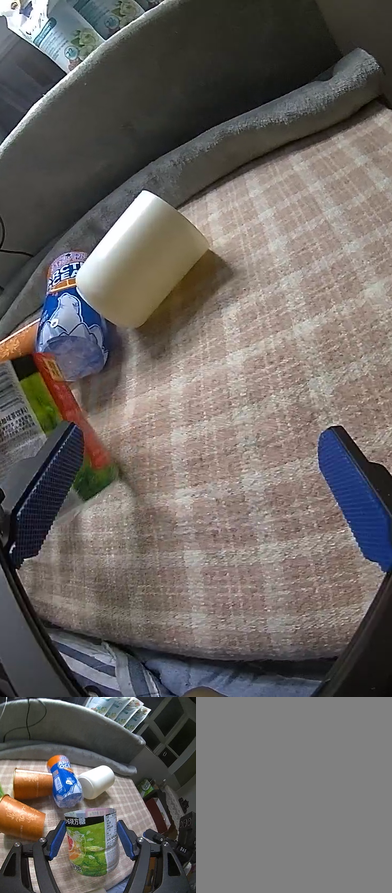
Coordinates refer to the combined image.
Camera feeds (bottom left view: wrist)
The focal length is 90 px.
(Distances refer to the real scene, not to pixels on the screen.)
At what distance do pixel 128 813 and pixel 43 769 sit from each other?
1.007 ft

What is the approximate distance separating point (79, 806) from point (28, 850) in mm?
172

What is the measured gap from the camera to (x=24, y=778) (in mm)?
123

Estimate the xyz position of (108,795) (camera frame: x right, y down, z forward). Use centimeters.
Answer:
(3.4, 0.3, 30.2)

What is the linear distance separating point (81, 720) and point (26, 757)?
0.685 feet

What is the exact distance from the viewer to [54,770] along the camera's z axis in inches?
7.26

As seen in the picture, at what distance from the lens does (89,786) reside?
0.208 metres

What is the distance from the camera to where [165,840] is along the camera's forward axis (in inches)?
4.72

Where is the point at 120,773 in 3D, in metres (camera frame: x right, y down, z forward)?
(0.104, -0.099, 0.408)

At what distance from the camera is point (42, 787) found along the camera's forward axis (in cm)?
15.5

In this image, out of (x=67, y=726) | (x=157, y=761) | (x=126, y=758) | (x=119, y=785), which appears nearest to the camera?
(x=67, y=726)

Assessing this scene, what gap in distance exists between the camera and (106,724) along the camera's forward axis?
254 mm

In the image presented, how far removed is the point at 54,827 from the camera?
167 millimetres

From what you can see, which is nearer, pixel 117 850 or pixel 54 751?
pixel 117 850

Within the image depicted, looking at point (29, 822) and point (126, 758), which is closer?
point (29, 822)

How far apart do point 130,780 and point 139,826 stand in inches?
9.47

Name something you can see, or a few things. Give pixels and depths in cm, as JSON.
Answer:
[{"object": "cut green tea bottle cup", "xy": [93, 841], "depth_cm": 9.2}, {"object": "grey blanket", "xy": [57, 750], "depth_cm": 24.9}, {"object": "plaid blanket", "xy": [123, 799], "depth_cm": 33.4}, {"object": "white cup", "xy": [97, 781], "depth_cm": 21.1}]

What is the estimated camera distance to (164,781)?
84.4 cm
